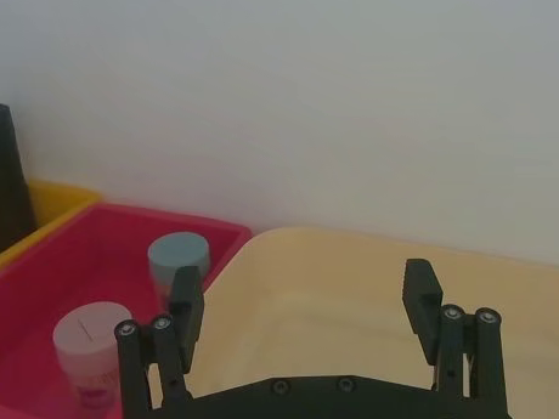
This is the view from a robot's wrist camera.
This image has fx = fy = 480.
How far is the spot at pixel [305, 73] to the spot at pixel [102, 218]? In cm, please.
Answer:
Approximately 25.6 centimetres
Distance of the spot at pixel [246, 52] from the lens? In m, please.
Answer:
Approximately 0.392 metres
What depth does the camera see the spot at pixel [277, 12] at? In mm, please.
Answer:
Approximately 366 millimetres
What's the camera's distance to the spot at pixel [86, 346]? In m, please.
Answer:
Approximately 0.299 metres
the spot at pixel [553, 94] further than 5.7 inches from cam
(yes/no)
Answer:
Yes
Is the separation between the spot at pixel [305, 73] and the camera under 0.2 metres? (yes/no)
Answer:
No
